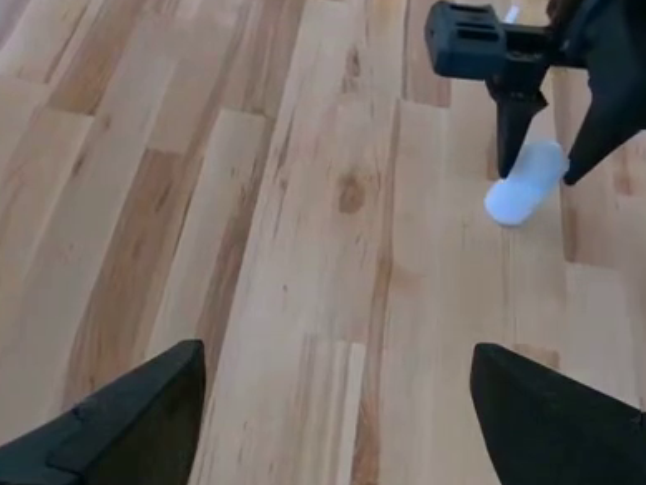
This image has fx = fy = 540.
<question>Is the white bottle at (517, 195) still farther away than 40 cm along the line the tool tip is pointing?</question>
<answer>no</answer>
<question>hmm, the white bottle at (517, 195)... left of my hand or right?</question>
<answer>right</answer>
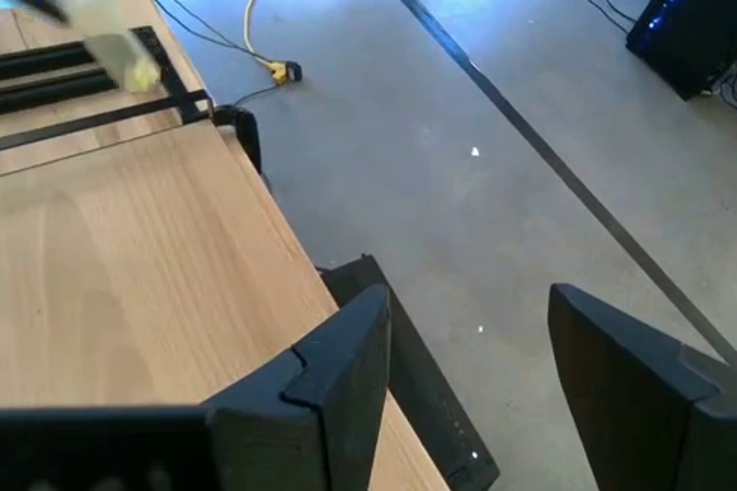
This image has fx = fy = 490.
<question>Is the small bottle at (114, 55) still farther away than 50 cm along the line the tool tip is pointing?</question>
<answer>no</answer>
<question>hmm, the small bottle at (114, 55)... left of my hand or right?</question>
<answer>left</answer>
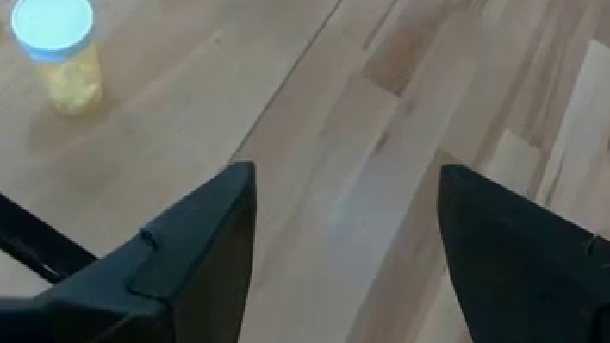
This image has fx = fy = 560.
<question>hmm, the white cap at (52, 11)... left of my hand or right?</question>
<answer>left</answer>
